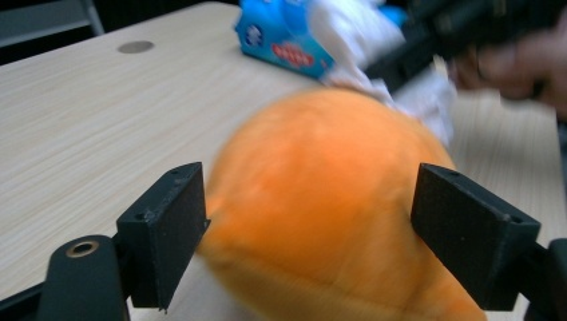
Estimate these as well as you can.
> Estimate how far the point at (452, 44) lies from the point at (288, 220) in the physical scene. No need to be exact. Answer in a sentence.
A straight line from the point at (288, 220) to the point at (452, 44) would be 13 cm long.
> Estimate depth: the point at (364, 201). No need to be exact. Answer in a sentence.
From the viewpoint of this photo, the point at (364, 201) is 9 cm away.
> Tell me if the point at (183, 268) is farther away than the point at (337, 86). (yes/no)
No.
